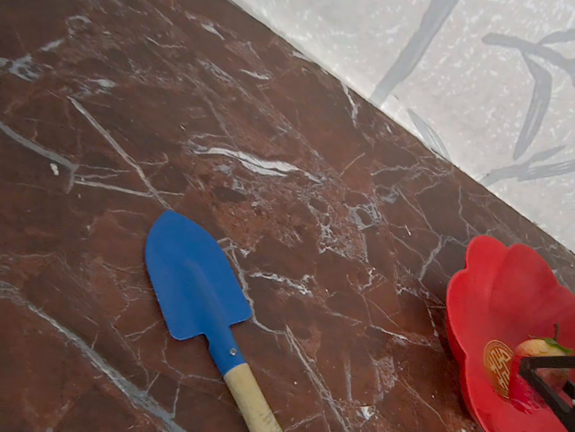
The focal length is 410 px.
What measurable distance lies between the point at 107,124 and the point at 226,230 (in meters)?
0.116

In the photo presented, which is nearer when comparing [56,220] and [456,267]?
[56,220]

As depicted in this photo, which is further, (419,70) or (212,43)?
(419,70)

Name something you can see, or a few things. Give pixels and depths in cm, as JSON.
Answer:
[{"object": "blue shovel", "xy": [200, 284], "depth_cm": 30.6}]

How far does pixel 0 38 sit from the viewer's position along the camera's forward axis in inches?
13.80

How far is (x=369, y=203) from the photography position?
444mm

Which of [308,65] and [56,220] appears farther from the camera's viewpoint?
[308,65]

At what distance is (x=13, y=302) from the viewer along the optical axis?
259mm

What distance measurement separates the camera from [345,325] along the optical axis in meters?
0.350

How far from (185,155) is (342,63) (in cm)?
28.3

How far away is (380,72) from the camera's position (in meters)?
0.552

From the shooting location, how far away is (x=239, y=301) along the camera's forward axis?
312 mm

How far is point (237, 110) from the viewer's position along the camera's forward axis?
0.426 m

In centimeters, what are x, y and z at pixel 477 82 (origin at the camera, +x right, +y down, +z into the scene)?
(24.4, -15.7, 52.3)

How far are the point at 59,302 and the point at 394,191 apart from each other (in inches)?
13.48

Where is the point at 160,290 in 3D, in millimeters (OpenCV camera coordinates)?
(-84, 49, 291)

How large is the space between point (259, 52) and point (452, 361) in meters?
0.369

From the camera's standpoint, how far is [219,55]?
1.490ft
